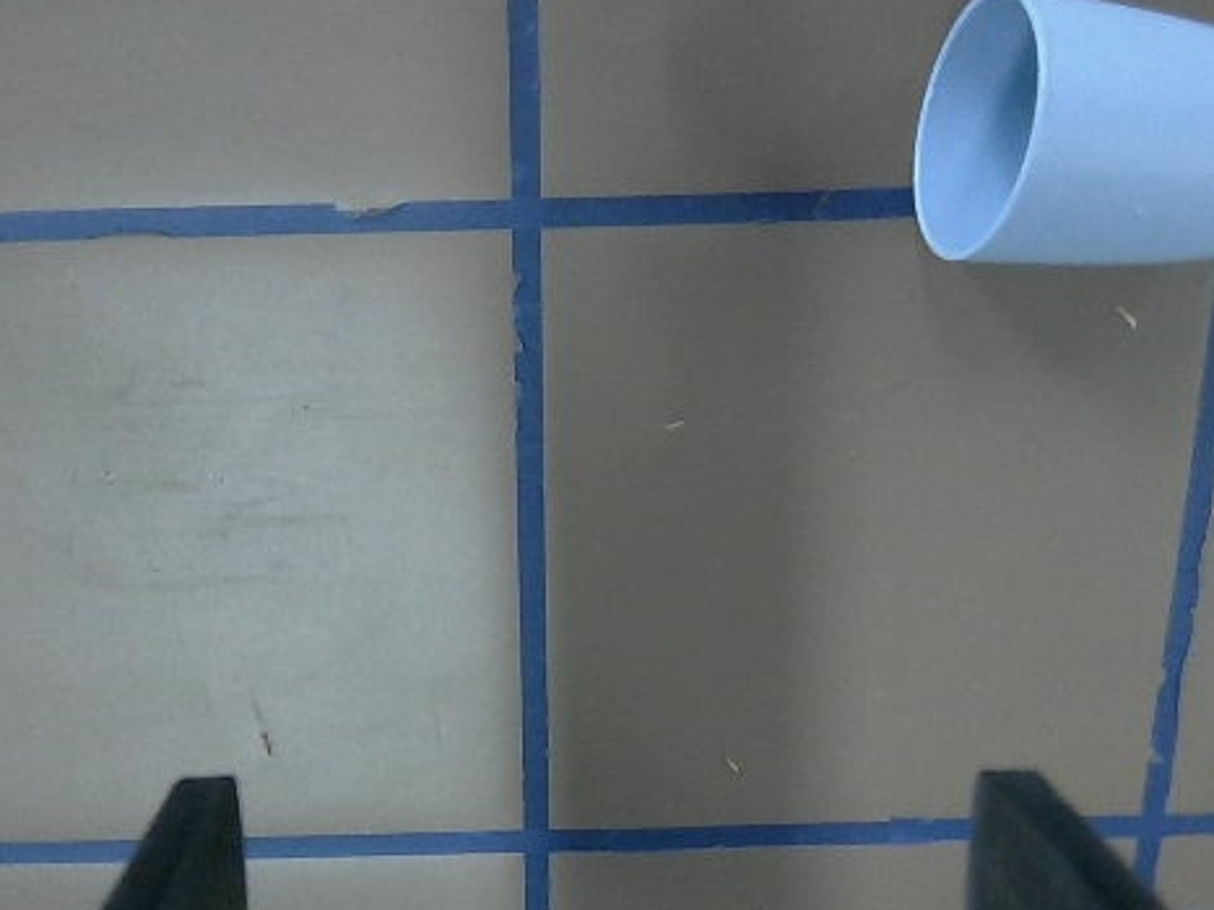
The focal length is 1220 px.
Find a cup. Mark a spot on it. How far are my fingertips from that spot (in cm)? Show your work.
Where the fingertips would meet: at (604, 801), depth ≈ 15.9 cm
Cup: at (1095, 131), depth ≈ 32.8 cm
Ahead = object depth - fingertip depth = 32.8 - 15.9 = 16.9 cm
Right of the fingertips ≈ 14.5 cm
Down from the fingertips ≈ -14.0 cm
Distance = √(ahead² + right² + down²) = √(16.9² + 14.5² + (-14.0)²) = 26.3 cm
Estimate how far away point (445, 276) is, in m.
0.413
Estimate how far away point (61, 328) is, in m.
0.418
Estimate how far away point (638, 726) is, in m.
0.462
